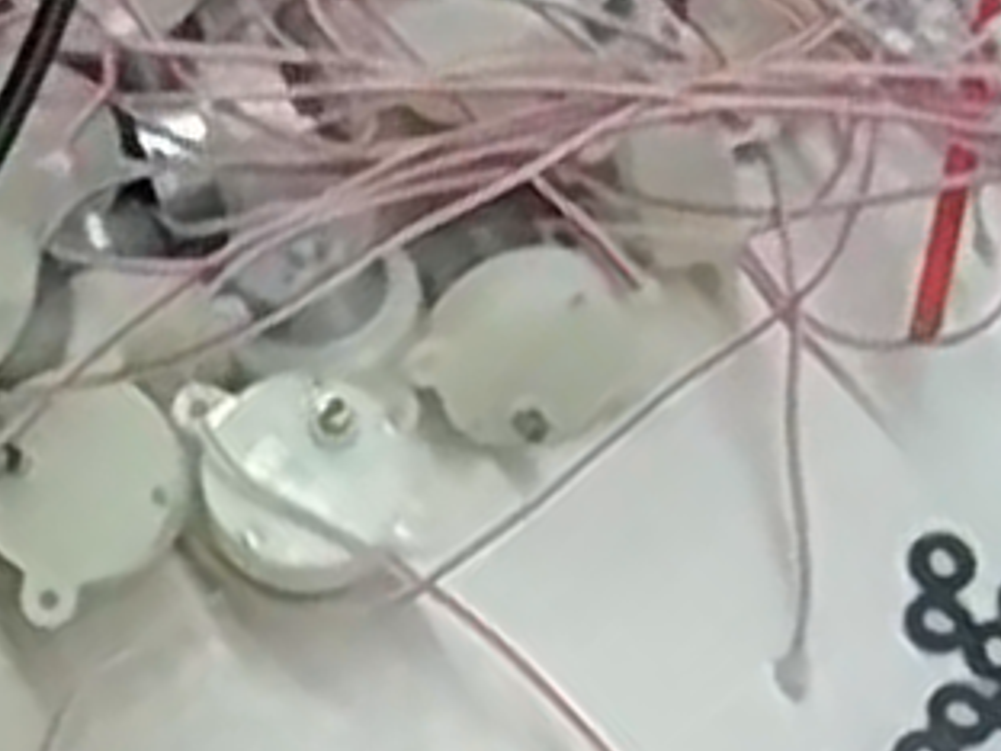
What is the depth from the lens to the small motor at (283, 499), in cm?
37.7
